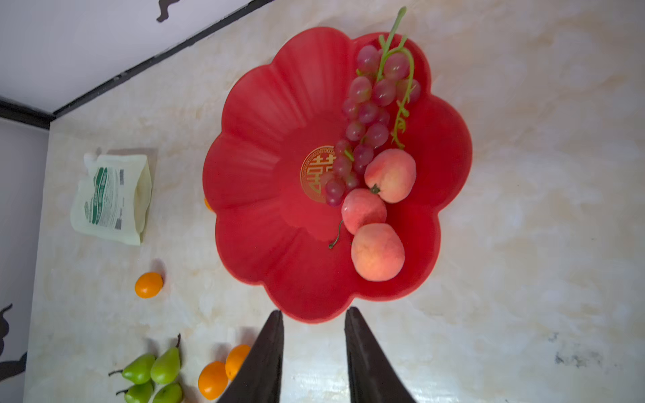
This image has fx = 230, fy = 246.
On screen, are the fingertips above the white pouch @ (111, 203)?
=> No.
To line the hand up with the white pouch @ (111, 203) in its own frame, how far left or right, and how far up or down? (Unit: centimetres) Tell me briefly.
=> Move 33.9 cm to the left and 10.1 cm down.
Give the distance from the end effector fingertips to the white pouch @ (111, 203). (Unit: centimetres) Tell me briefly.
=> The white pouch @ (111, 203) sits 44.8 cm from the gripper's fingertips.
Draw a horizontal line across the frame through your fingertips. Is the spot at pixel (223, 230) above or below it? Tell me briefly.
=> In the frame, the spot at pixel (223, 230) is above the fingertips.
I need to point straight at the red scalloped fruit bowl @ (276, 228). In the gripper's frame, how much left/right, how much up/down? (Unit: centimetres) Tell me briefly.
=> It's 4.0 cm to the left and 6.4 cm down.
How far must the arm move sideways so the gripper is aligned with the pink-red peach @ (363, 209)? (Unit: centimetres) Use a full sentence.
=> I need to move sideways to line up with the pink-red peach @ (363, 209), and the move is 4.5 cm to the right.
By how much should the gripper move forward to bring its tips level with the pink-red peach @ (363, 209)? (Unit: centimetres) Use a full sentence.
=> The axial distance from the jaws to the pink-red peach @ (363, 209) is 10.5 cm.
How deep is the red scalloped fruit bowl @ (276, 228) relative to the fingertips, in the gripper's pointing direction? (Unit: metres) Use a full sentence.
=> Along the gripper's pointing direction, the red scalloped fruit bowl @ (276, 228) lies ahead of the fingertips by 0.152 m.
